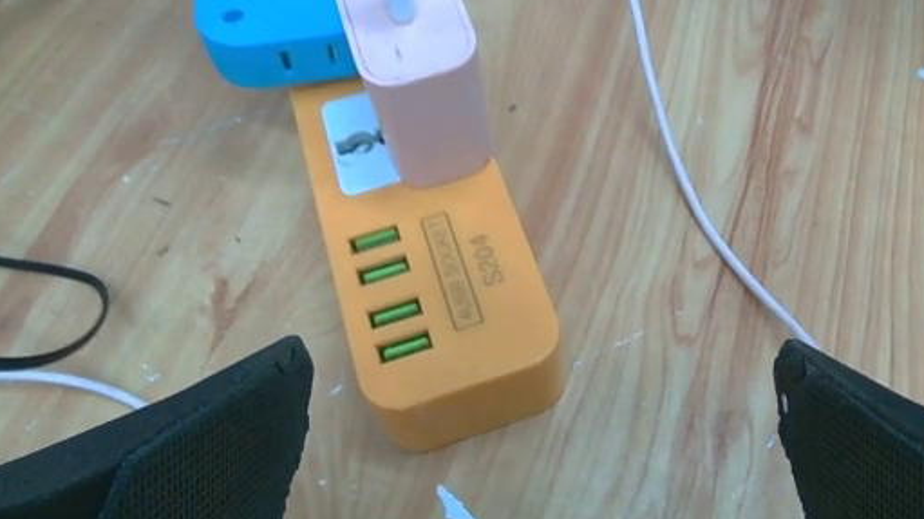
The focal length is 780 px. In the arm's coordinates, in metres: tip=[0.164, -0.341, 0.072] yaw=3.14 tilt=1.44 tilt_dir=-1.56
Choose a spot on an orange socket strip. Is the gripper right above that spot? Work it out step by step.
Orange socket strip: at (451, 320)
Where the gripper would land: (558, 451)
Gap right in the image ≈ -0.024 m
Gap up in the image ≈ 0.021 m
Image right, in the arm's axes = (cos(yaw), sin(yaw)) = (cos(3.14), sin(3.14)) = (-1.000, 0.002)
Image up, in the arm's axes = (-sin(yaw), cos(yaw)) = (-0.002, -1.000)
Move = gap right · image right + gap up · image up = -0.024 · (-1.000, 0.002) + 0.021 · (-0.002, -1.000) = (0.024, -0.021) m
Target = tip + move = (0.164, -0.341) + (0.024, -0.021) = (0.188, -0.362) m
Length of the move = √(0.024² + (-0.021)²) = 0.032 m
Lined up (within 0.02 m)? 0.032 ≥ 0.02, so no
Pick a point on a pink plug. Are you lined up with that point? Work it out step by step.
Pink plug: at (416, 66)
Where the gripper would land: (558, 451)
Gap right in the image ≈ -0.027 m
Gap up in the image ≈ 0.061 m
Image right, in the arm's axes = (cos(yaw), sin(yaw)) = (cos(3.14), sin(3.14)) = (-1.000, 0.002)
Image up, in the arm's axes = (-sin(yaw), cos(yaw)) = (-0.002, -1.000)
Move = gap right · image right + gap up · image up = -0.027 · (-1.000, 0.002) + 0.061 · (-0.002, -1.000) = (0.027, -0.061) m
Target = tip + move = (0.164, -0.341) + (0.027, -0.061) = (0.191, -0.402) m
Length of the move = √(0.027² + (-0.061)²) = 0.067 m
Lined up (within 0.02 m)? 0.067 ≥ 0.02, so no
